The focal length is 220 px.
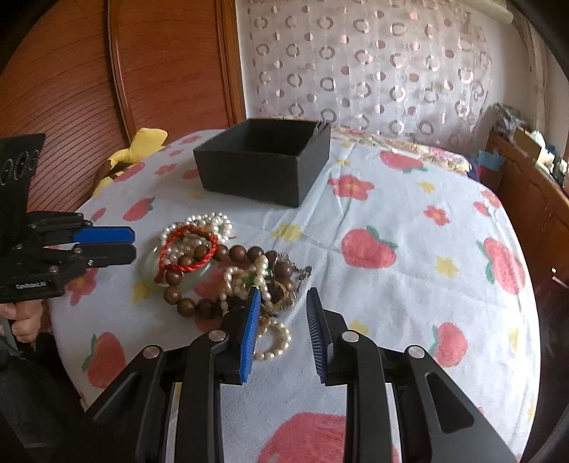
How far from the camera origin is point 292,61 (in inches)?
61.63

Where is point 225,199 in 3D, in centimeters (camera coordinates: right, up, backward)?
(-6.5, 4.6, -24.1)

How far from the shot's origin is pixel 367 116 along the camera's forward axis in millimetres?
1690

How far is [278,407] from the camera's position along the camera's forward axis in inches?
3.80

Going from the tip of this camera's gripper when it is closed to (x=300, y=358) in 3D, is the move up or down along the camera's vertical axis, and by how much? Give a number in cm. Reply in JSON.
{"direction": "down", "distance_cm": 3.4}

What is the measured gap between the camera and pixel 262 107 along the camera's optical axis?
2.030 metres

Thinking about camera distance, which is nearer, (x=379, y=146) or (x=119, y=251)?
(x=119, y=251)

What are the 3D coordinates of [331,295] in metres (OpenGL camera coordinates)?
(0.034, -0.039, -0.148)

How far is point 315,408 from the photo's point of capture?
0.095 m

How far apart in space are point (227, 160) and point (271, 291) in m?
0.148

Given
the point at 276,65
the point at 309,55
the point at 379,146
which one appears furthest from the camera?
the point at 276,65

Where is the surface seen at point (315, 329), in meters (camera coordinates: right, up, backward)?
(0.014, -0.040, -0.091)

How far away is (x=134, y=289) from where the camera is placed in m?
0.157

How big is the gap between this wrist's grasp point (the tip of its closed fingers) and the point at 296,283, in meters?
0.029

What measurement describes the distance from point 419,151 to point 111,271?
1.370 meters

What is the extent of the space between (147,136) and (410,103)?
1976mm

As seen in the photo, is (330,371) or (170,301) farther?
(170,301)

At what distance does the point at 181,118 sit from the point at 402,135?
1825mm

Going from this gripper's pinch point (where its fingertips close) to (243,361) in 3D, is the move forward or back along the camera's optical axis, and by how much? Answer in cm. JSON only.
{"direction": "back", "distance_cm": 6.0}

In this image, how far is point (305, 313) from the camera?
0.140 m

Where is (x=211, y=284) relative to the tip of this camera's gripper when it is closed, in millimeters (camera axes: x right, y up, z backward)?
(-56, 2, -31)

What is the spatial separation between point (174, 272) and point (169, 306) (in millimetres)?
30

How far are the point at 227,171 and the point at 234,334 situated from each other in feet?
0.604

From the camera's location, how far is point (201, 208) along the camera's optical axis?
234mm

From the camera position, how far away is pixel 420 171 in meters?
0.276

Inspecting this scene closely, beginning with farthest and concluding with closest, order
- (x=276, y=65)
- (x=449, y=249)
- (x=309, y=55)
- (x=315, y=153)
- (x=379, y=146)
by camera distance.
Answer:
1. (x=276, y=65)
2. (x=309, y=55)
3. (x=379, y=146)
4. (x=315, y=153)
5. (x=449, y=249)

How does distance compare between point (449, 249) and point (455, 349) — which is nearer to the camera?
point (455, 349)
